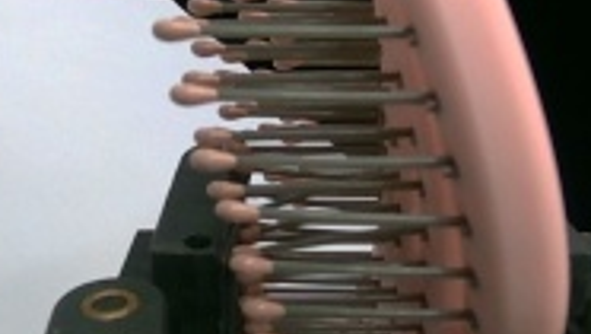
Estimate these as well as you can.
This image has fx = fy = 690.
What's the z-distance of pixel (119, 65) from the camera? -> 46.3 cm, roughly.
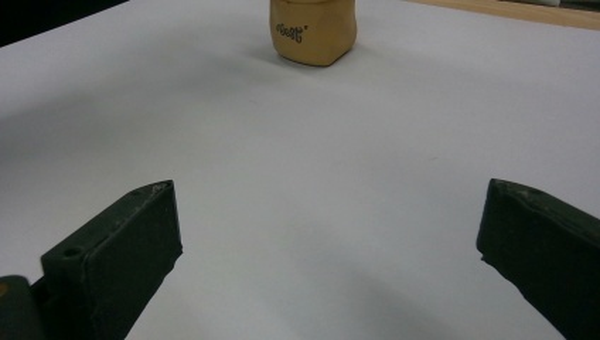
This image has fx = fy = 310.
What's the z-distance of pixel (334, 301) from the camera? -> 14.3 cm, roughly.
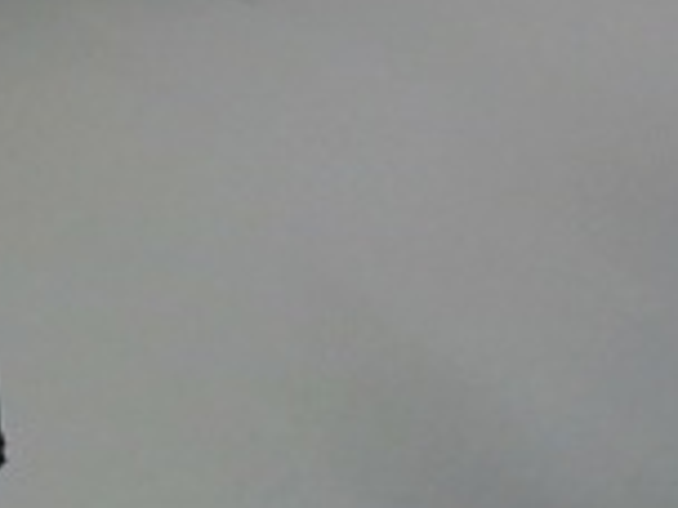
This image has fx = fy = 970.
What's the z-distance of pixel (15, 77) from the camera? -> 25.8 cm, roughly.
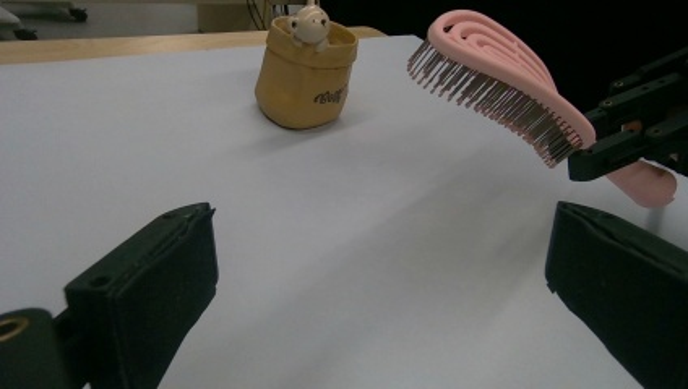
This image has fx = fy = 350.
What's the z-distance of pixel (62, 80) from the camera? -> 29.2 cm, roughly.
